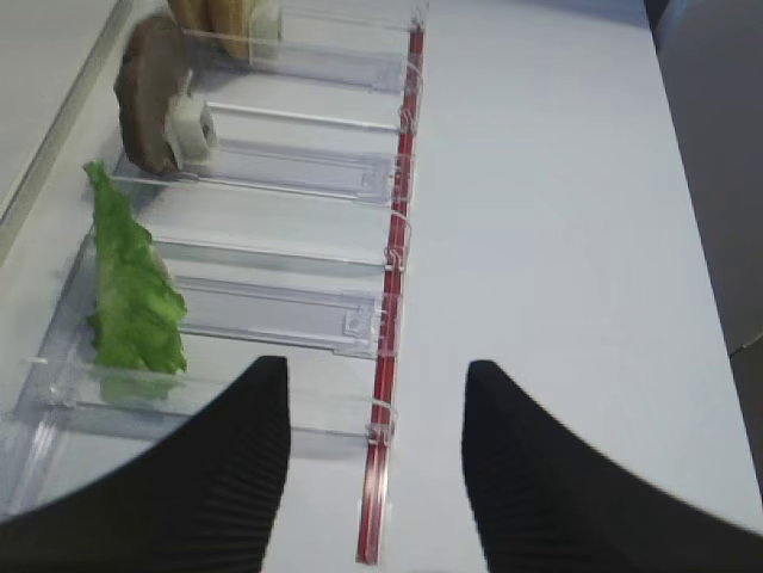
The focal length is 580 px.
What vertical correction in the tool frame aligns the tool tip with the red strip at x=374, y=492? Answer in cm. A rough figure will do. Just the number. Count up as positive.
-15
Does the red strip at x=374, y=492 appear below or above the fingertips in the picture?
below
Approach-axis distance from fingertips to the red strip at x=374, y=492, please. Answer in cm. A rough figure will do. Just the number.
13
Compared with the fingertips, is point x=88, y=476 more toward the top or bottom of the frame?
bottom
